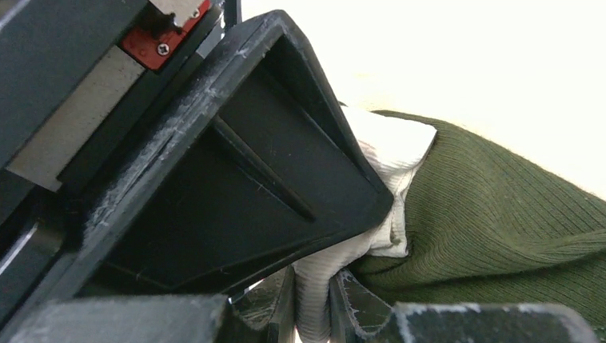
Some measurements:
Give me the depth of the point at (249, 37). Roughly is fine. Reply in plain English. Depth: 71 mm.
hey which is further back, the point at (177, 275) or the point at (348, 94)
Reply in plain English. The point at (348, 94), I'd say.
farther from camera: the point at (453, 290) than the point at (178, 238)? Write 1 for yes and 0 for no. 1
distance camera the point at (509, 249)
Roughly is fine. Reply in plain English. Somewhere near 85 mm.
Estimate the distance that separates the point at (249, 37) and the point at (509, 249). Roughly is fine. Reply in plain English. Looks like 80 mm.
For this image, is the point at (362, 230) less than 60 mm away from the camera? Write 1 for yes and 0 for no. 0
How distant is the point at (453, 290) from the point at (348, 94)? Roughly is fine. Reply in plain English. Just about 88 mm.
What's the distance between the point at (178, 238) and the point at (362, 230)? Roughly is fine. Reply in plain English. Around 56 mm, point to point.
